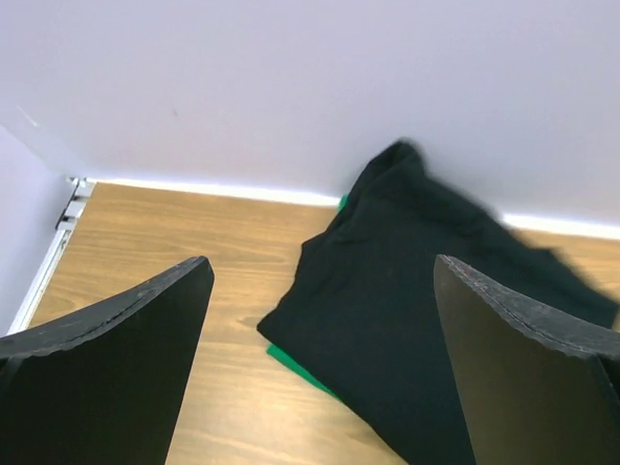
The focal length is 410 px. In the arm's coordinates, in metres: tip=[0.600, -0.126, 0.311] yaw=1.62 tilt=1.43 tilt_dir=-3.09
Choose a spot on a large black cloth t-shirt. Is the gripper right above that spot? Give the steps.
Large black cloth t-shirt: pixel (357, 318)
Spot straight below the gripper: (339, 383)
Error right in the picture: about 0.018 m
Error up in the picture: about 0.060 m
Picture right, in the arm's axes = (cos(yaw), sin(yaw)) = (cos(1.62), sin(1.62)) = (-0.049, 0.999)
Picture up, in the arm's axes = (-sin(yaw), cos(yaw)) = (-0.999, -0.049)
Move = error right * picture right + error up * picture up = 0.018 * (-0.049, 0.999) + 0.060 * (-0.999, -0.049) = (-0.061, 0.015) m
Target = tip + move = (0.600, -0.126) + (-0.061, 0.015) = (0.539, -0.111) m
Length of the move = sqrt((-0.061)^2 + 0.015^2) = 0.063 m
Lined up (within 0.02 m)? 0.063 >= 0.02, so no
